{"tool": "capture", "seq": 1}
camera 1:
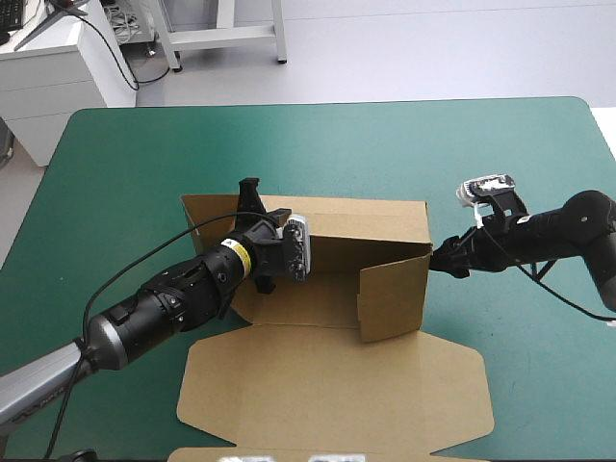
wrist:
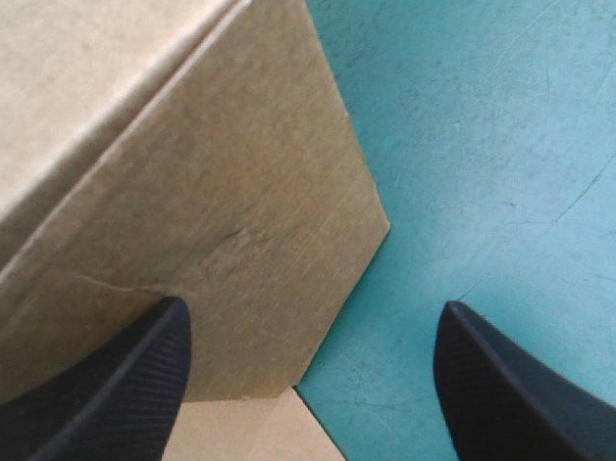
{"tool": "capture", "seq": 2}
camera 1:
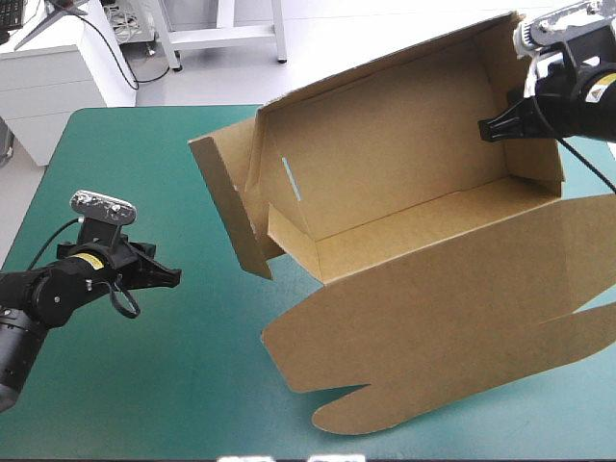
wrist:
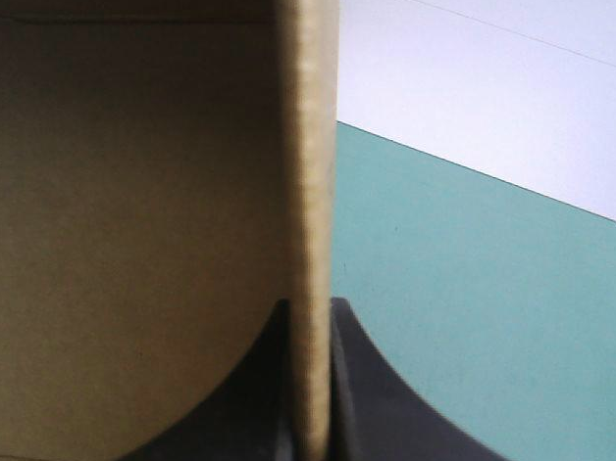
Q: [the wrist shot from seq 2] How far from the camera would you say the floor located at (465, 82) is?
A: 65.7 centimetres
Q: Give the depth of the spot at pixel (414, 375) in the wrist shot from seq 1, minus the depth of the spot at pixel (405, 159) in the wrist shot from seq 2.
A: -42.7 centimetres
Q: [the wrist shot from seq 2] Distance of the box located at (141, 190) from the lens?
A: 17.6 centimetres
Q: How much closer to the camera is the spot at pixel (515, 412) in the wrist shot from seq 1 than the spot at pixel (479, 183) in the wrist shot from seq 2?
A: 58.6 centimetres
